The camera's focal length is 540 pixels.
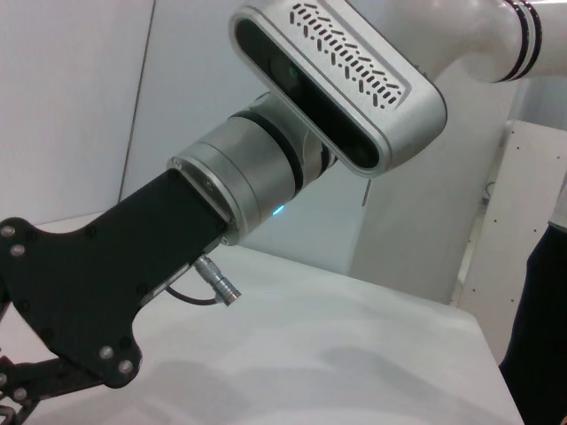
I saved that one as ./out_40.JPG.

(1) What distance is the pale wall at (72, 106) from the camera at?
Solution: Its depth is about 71.0 cm.
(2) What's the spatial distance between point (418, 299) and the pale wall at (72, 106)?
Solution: Looks like 55.7 cm.
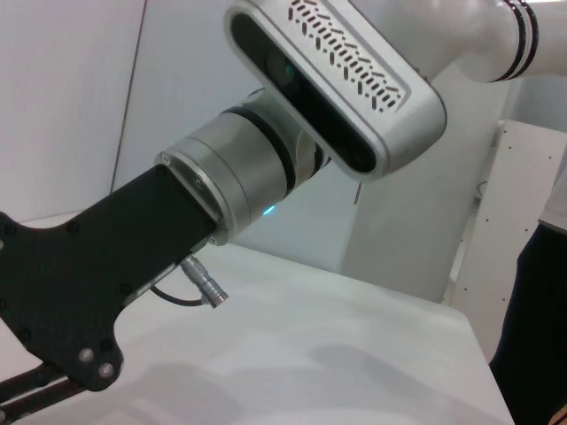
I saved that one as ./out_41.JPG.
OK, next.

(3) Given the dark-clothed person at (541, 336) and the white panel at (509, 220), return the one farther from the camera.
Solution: Farther: the white panel
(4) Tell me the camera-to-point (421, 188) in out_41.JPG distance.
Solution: Close to 169.4 cm.
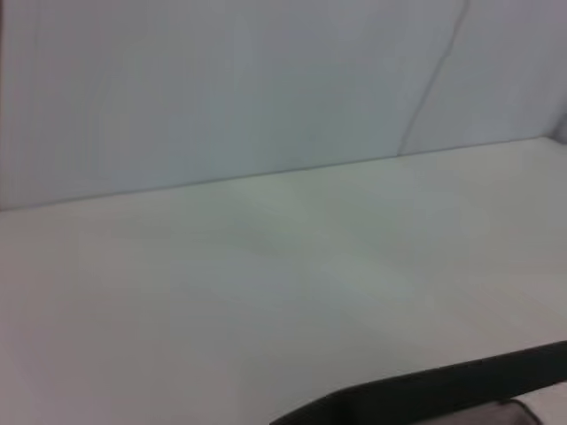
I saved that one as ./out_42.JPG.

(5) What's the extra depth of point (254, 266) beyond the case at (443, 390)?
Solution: Roughly 15.4 cm.
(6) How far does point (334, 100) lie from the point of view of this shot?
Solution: About 46.2 cm.
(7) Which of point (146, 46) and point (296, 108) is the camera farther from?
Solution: That's point (296, 108).
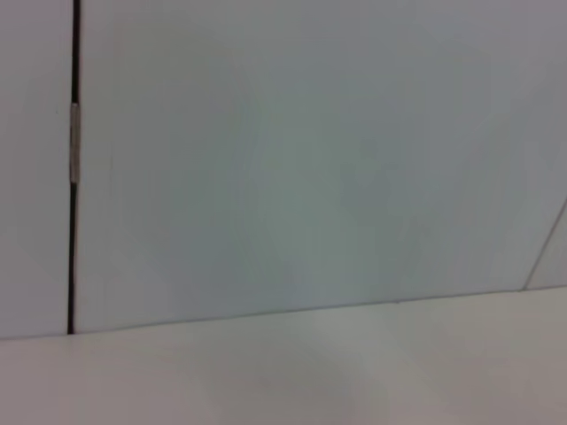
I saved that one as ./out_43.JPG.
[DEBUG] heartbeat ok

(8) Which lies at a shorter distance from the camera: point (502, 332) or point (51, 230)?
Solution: Should be point (51, 230).
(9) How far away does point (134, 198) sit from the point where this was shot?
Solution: The camera is 31.2 cm from point (134, 198).
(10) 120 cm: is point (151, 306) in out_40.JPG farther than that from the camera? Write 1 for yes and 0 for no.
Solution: 0
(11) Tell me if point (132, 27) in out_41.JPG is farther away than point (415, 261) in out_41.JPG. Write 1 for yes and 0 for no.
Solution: 0
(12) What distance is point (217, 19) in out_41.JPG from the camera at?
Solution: About 82.6 cm.
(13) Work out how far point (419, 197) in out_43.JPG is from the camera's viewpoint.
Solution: Maybe 39.4 cm.
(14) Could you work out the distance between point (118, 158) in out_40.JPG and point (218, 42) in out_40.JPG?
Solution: 24.3 cm or so.
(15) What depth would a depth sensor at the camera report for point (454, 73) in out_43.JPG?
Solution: Its depth is about 34.5 cm.
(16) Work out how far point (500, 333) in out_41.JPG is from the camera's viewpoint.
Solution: Close to 174.1 cm.
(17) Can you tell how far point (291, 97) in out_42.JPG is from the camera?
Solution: That's 42.6 cm.
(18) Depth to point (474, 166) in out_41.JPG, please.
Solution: About 175.8 cm from the camera.
